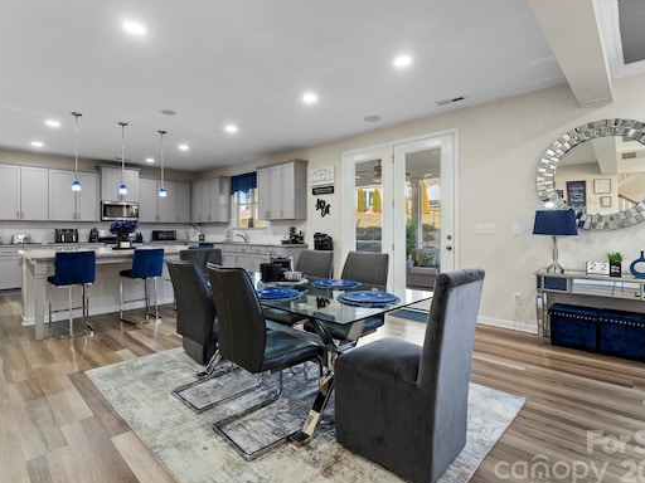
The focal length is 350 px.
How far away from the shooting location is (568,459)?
183 cm

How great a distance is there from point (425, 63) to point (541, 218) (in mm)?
1869

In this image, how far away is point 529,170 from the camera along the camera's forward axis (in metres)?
3.86

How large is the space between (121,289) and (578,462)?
4.71 m

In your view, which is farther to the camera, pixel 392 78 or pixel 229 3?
pixel 392 78

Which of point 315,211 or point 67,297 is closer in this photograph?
point 67,297

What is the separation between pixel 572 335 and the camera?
11.1ft

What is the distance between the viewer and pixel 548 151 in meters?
3.71

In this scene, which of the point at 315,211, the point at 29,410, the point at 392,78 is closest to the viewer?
the point at 29,410

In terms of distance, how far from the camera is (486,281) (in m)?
4.23

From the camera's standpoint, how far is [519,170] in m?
3.93

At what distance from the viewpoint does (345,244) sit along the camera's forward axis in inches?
221

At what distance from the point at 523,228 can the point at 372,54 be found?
250cm

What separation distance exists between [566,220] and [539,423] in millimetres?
2029

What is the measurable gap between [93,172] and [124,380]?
5947mm

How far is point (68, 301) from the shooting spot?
4314 millimetres

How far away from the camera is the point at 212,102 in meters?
4.03

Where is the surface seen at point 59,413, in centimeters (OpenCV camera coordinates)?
(-167, 109, 219)

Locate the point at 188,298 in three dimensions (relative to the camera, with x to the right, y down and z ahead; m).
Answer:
(-1.04, 0.44, 2.69)

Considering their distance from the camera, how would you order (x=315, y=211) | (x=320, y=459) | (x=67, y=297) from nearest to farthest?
(x=320, y=459)
(x=67, y=297)
(x=315, y=211)

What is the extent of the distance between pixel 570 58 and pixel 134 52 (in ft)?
11.2

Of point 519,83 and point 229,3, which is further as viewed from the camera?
point 519,83

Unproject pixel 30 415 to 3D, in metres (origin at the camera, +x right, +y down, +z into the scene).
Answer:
(-1.82, 1.09, 2.15)
